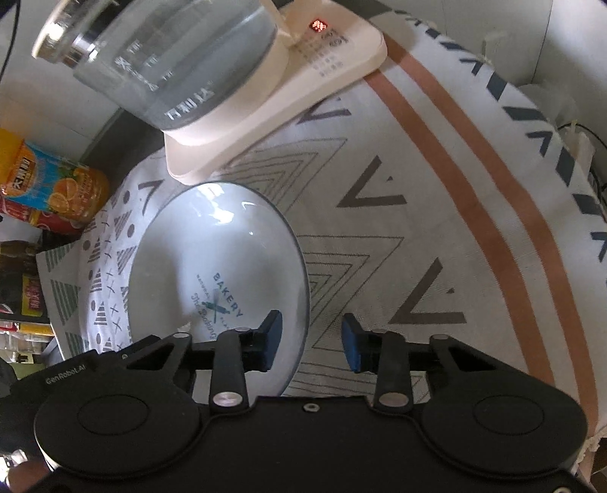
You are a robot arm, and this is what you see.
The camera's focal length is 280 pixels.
Please compute the straight-line distance between the spot at (x=91, y=209) and the spot at (x=208, y=98). In cm, please. Round it. 28 cm or so.
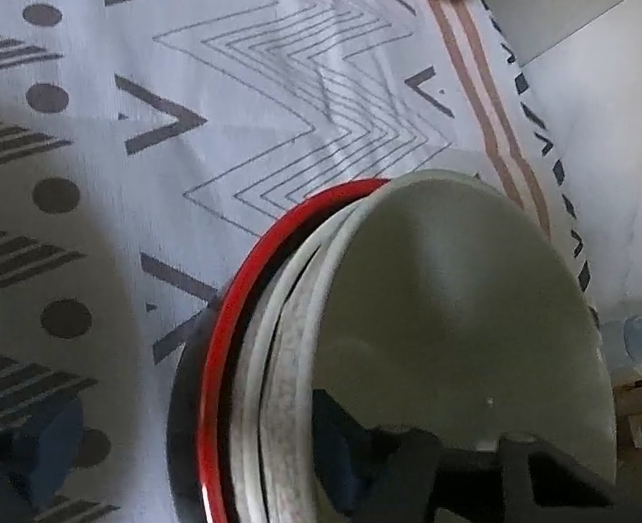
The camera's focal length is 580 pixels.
Please compute the straight-line distance between the spot at (x=491, y=366) and the spot at (x=247, y=66). In cm, please. Round it. 18 cm or so.
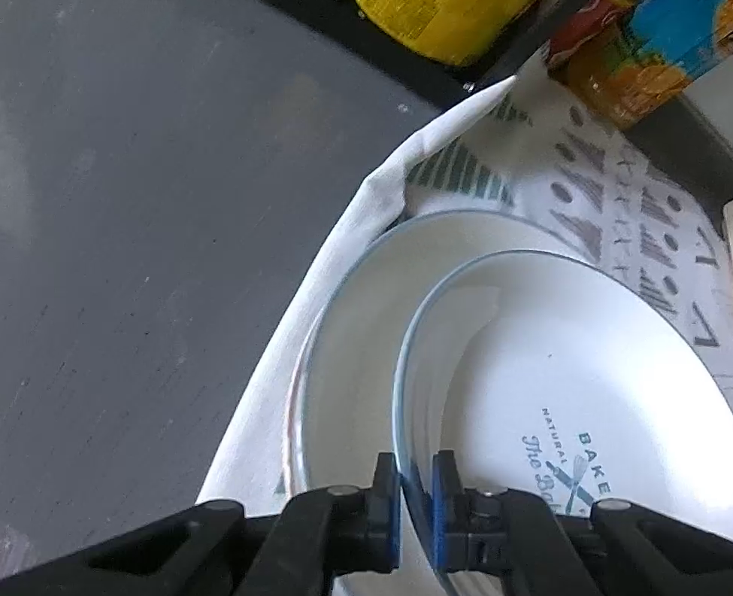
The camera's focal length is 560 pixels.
Please compute the straight-line distance between the spot at (x=617, y=27) and the spot at (x=544, y=12). In cm, please. Round it. 16 cm or so.
